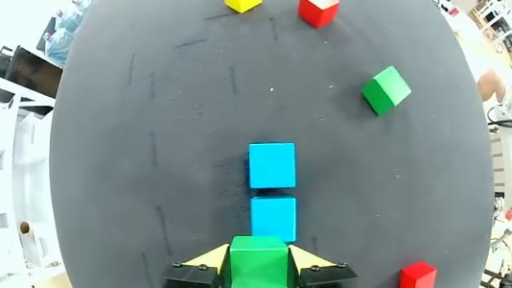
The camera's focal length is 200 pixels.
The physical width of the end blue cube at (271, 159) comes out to 30mm.
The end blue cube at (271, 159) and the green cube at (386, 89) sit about 113mm from each other.
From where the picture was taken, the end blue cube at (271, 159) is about 134mm away.
